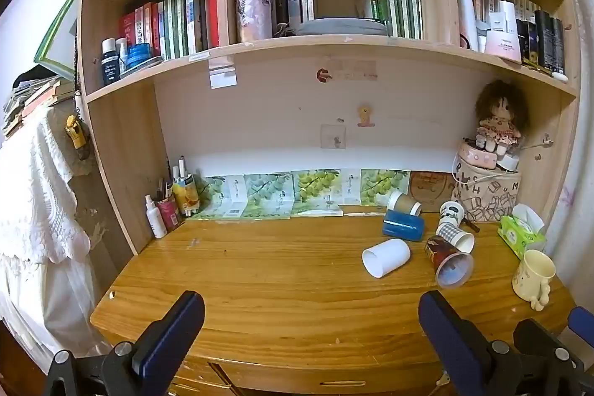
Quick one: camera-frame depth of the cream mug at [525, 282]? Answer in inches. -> 15.1 inches
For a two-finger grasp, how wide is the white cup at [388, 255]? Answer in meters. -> 0.063 meters
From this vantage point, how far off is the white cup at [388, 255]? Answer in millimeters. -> 501 millimeters
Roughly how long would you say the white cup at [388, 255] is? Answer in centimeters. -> 10.1 centimeters
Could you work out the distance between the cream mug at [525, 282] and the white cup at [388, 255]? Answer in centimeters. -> 32.1 centimeters
